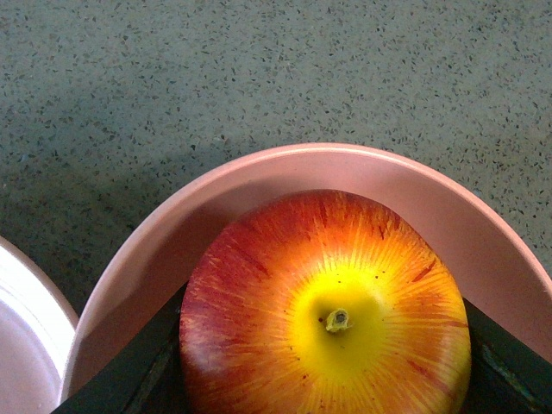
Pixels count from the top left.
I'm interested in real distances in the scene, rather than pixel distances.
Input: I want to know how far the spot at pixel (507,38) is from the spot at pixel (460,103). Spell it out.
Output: Six centimetres.
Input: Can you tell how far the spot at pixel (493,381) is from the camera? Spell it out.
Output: Seven centimetres.
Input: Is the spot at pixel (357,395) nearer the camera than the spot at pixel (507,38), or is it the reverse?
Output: The spot at pixel (357,395).
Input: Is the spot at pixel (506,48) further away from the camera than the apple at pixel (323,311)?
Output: Yep.
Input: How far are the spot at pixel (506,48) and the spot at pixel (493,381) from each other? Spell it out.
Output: Twenty-one centimetres.
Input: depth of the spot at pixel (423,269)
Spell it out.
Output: Seven centimetres.
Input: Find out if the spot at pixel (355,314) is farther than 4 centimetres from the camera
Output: Yep.
